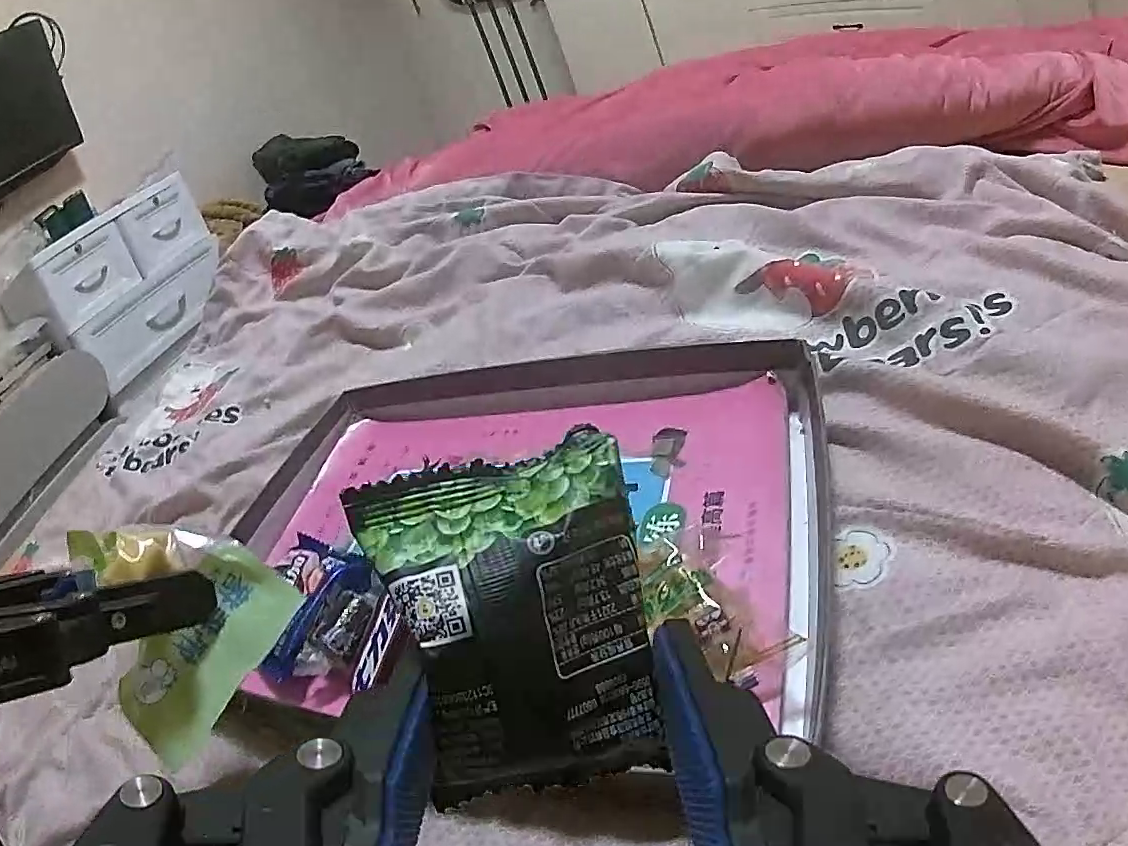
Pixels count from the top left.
From the lens, the black-and-green pea packet at column 510, row 574 is about 10.2 cm away.
The black-and-green pea packet at column 510, row 574 has a width of 3.9 cm.
